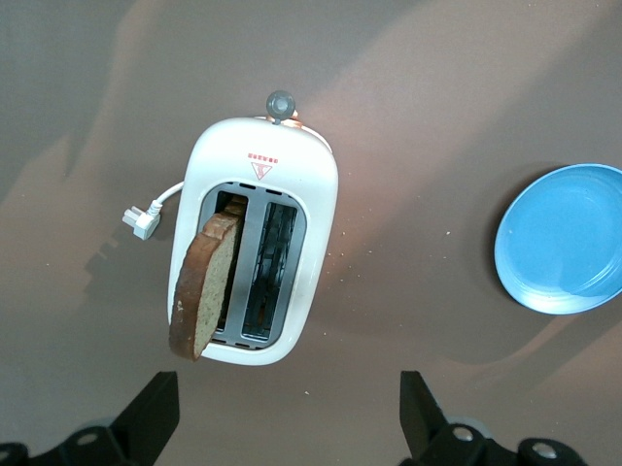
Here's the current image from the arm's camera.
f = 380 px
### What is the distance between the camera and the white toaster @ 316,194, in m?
~0.306 m

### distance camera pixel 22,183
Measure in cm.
~45.7 cm

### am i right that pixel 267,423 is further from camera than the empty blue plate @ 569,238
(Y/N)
Y

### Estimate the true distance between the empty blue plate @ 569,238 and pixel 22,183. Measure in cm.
~69.4 cm

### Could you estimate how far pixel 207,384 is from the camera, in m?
~0.544 m

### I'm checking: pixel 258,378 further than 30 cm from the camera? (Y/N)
Y

